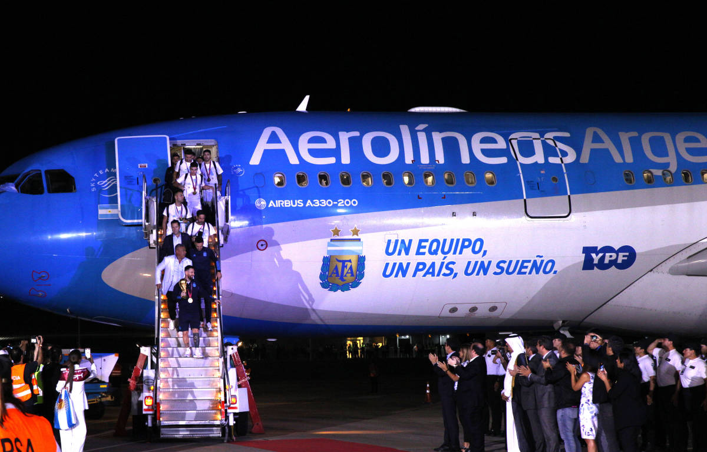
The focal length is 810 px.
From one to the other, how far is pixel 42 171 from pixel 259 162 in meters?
4.03

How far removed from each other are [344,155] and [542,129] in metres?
4.26

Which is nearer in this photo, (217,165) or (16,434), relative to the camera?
(16,434)

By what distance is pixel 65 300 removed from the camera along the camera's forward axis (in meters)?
15.0

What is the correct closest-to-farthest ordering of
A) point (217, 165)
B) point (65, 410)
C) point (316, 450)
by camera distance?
point (65, 410)
point (316, 450)
point (217, 165)

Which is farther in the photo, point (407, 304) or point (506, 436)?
point (407, 304)

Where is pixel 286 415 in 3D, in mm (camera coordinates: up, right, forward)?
(-3926, -1384, 16859)

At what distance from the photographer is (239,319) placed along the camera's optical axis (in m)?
15.6

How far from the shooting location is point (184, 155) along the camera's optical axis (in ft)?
48.3

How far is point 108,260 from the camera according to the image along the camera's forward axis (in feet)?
48.4

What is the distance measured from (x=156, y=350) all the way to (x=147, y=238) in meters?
2.38

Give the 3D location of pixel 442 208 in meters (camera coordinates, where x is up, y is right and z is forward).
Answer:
(0.34, 1.69, 15.55)

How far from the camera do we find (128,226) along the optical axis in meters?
14.8

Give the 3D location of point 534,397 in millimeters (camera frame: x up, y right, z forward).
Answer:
(-2279, 2408, 10828)

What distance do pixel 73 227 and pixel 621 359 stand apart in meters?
9.64

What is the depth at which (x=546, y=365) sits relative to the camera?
1052 centimetres

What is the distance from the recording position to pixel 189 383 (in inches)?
513

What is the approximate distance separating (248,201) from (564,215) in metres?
6.09

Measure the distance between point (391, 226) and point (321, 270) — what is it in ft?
5.09

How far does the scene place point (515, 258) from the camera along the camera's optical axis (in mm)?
15711

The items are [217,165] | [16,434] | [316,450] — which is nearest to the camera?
[16,434]

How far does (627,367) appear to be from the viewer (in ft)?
34.1
